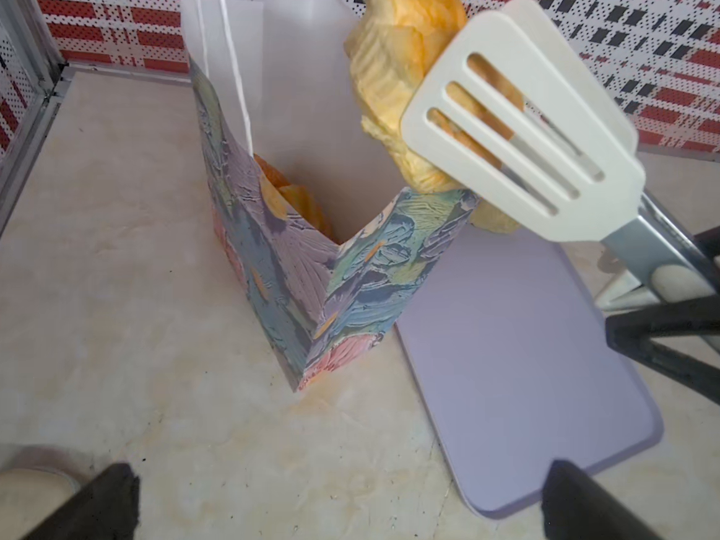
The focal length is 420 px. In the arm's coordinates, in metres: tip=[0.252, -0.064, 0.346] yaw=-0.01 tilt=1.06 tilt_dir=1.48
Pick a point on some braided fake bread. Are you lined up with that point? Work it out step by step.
Braided fake bread: at (392, 70)
Going straight down, the gripper lands at: (279, 533)
Offset right in the picture ~ 0.019 m
Offset up in the picture ~ 0.126 m
Picture right, in the arm's axes = (cos(yaw), sin(yaw)) = (cos(-0.01), sin(-0.01)) = (1.000, -0.010)
Picture up, in the arm's axes = (-sin(yaw), cos(yaw)) = (0.010, 1.000)
Move = offset right * picture right + offset up * picture up = 0.019 * (1.000, -0.010) + 0.126 * (0.010, 1.000) = (0.020, 0.126) m
Target = tip + move = (0.252, -0.064) + (0.020, 0.126) = (0.272, 0.062) m
Length of the move = sqrt(0.020**2 + 0.126**2) = 0.128 m
Lined up (within 0.02 m)? 0.128 >= 0.02, so no
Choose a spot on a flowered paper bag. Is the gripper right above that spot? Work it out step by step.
Flowered paper bag: at (283, 267)
Going straight down, the gripper lands at: (279, 533)
Offset right in the picture ~ -0.015 m
Offset up in the picture ~ 0.133 m
Picture right, in the arm's axes = (cos(yaw), sin(yaw)) = (cos(-0.01), sin(-0.01)) = (1.000, -0.010)
Picture up, in the arm's axes = (-sin(yaw), cos(yaw)) = (0.010, 1.000)
Move = offset right * picture right + offset up * picture up = -0.015 * (1.000, -0.010) + 0.133 * (0.010, 1.000) = (-0.014, 0.133) m
Target = tip + move = (0.252, -0.064) + (-0.014, 0.133) = (0.238, 0.069) m
Length of the move = sqrt((-0.014)**2 + 0.133**2) = 0.134 m
Lined up (within 0.02 m)? 0.134 >= 0.02, so no
